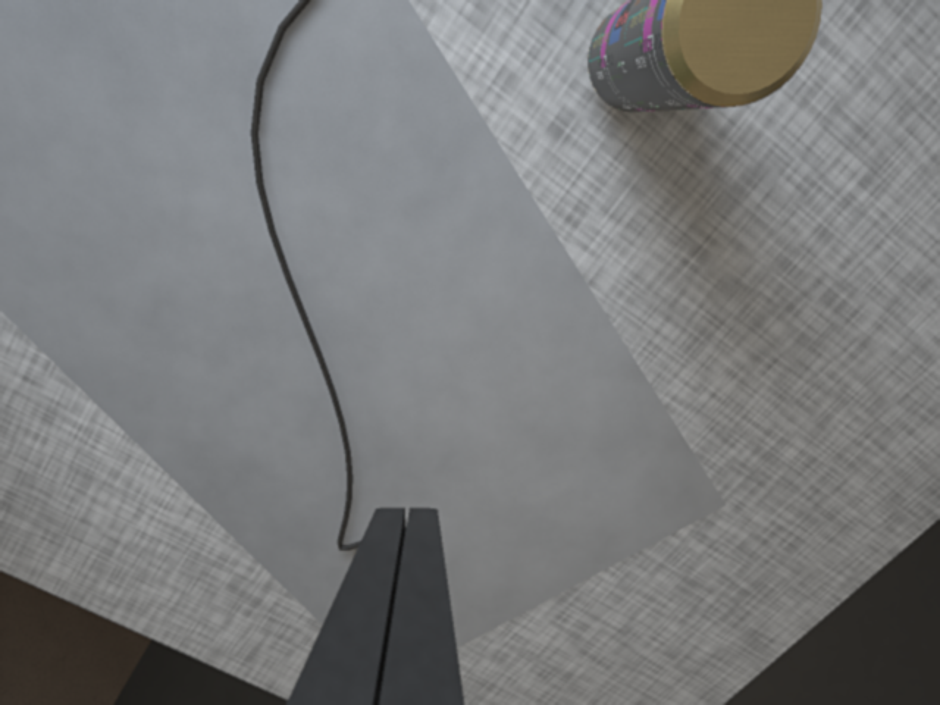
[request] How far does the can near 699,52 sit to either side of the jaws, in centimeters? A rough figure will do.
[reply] 9 centimeters right
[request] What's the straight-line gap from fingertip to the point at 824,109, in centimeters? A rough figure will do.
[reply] About 34 centimeters
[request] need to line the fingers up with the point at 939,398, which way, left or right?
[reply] Right
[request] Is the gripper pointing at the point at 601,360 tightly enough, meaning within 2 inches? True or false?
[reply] False
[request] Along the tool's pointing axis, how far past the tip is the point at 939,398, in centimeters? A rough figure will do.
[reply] About 25 centimeters
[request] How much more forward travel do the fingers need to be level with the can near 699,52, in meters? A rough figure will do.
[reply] About 0.12 meters
